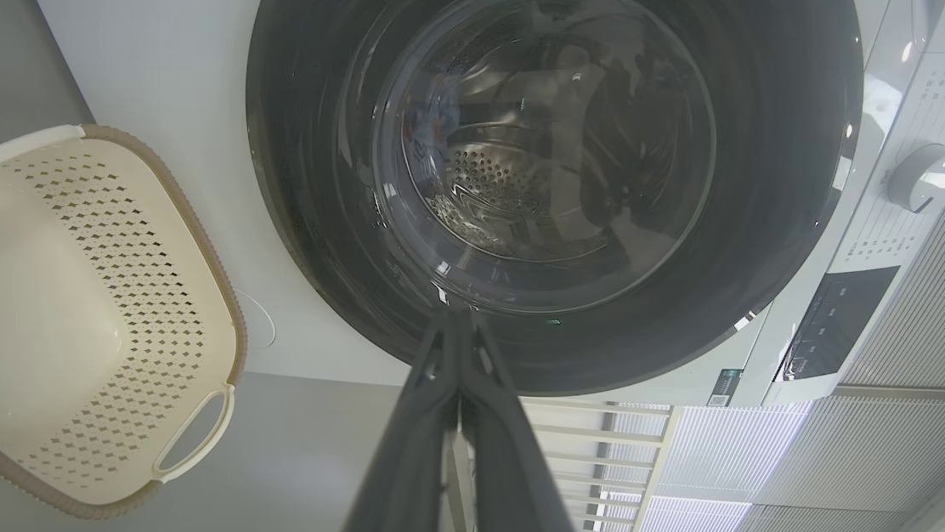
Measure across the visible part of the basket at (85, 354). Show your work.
True size: about 28.1 cm
Edges: (85, 126), (85, 517)
Size in the image = 517 - 126 = 391 px
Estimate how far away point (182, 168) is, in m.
0.393
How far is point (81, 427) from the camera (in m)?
0.367
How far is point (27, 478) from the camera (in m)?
0.258
